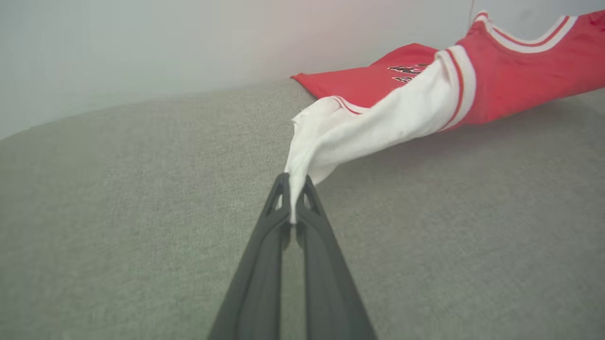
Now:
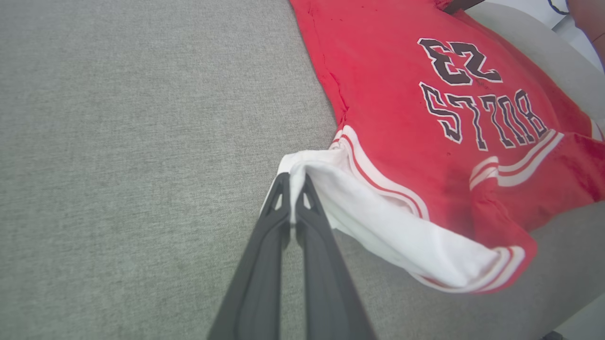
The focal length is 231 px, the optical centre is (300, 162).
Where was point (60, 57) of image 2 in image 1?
[134, 243]
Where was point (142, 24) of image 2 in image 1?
[216, 179]
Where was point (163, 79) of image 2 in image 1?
hidden
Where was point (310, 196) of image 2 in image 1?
on the gripper
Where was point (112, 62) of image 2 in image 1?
[193, 244]
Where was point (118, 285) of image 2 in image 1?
out of view
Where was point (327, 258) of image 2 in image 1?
on the gripper
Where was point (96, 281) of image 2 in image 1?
out of view
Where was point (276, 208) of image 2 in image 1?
on the gripper
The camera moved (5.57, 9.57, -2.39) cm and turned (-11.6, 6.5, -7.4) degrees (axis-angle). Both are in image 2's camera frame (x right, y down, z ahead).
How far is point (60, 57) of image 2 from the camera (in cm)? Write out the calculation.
Same point in image 1: (134, 243)
Lens distortion: too large to triangulate
Estimated depth ≈ 17.6 cm
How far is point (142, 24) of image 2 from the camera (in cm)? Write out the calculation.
Same point in image 1: (216, 179)
Lens distortion: too large to triangulate
Estimated depth ≈ 21.0 cm
